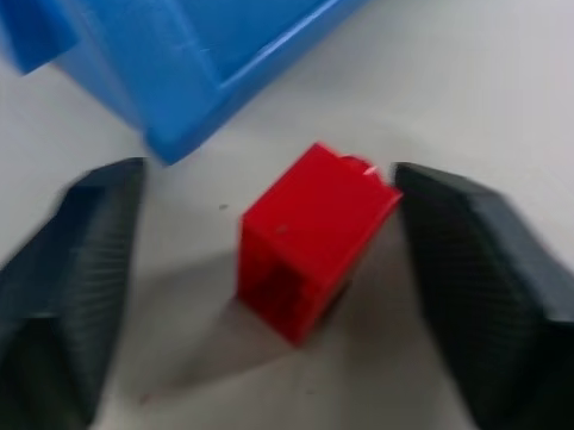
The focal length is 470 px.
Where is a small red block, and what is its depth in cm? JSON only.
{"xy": [307, 230], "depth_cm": 7.7}
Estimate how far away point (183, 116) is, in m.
0.086
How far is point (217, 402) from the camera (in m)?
0.084
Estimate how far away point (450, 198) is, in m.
0.082
